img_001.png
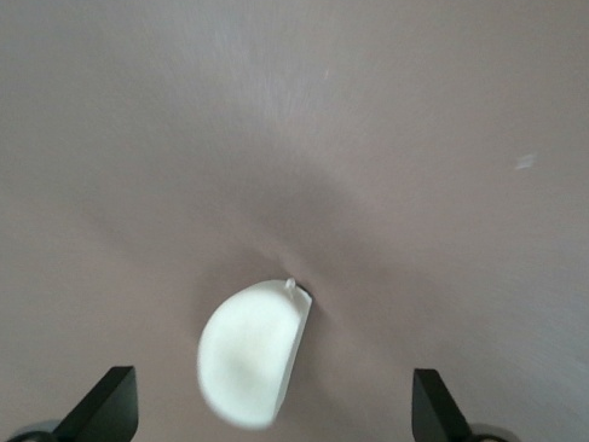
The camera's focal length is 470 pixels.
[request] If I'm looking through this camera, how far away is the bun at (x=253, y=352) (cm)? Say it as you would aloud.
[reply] twenty-one centimetres
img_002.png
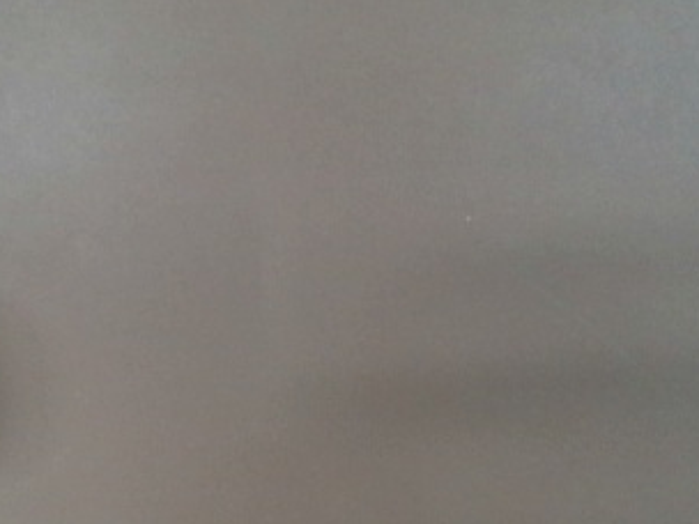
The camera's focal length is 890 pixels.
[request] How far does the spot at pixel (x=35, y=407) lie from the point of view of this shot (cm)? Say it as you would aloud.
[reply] fifty-nine centimetres
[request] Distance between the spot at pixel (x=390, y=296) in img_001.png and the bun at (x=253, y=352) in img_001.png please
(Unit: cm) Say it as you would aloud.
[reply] seven centimetres
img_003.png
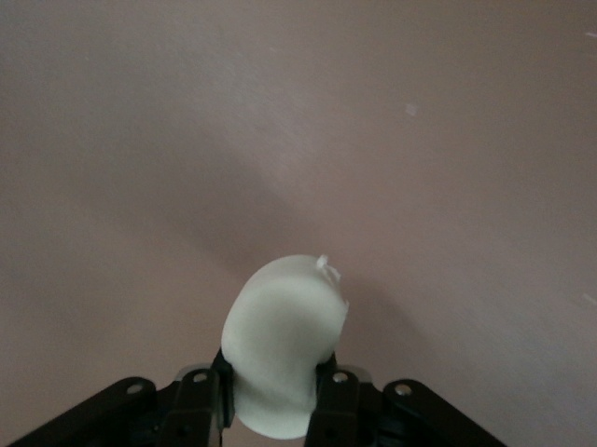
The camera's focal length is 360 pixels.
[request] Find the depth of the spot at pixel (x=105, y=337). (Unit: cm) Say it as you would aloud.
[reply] twenty-eight centimetres
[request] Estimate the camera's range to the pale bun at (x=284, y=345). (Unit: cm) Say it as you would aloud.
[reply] thirteen centimetres
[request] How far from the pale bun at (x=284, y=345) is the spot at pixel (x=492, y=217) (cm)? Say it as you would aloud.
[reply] seventeen centimetres
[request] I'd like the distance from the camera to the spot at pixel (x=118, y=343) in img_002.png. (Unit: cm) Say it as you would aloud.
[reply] sixty centimetres
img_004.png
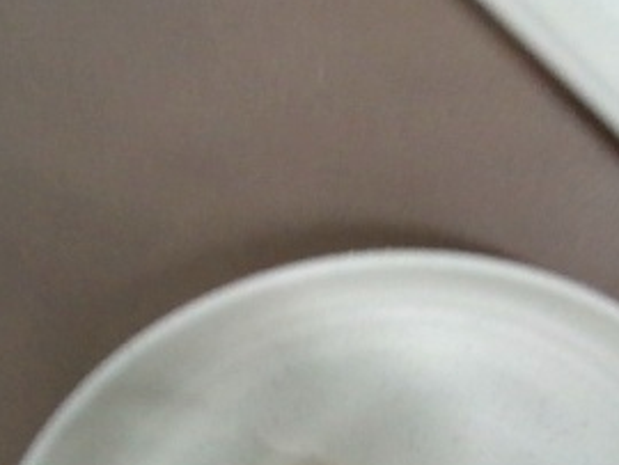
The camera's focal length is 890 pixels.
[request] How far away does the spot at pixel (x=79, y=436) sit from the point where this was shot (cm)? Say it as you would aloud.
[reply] twenty-two centimetres
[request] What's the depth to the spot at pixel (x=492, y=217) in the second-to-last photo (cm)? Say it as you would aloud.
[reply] twenty-three centimetres
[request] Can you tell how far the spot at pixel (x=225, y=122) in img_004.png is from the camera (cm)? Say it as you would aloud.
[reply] twenty-two centimetres
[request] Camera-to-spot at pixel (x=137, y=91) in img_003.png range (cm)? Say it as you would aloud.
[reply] twenty-six centimetres
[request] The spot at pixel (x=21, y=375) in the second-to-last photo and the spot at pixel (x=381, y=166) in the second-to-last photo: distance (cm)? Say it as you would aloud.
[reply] thirty-two centimetres
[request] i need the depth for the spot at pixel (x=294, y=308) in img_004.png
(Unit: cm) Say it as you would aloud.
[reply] twenty-one centimetres
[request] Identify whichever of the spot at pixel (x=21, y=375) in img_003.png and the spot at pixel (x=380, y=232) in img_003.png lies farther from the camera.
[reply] the spot at pixel (x=21, y=375) in img_003.png
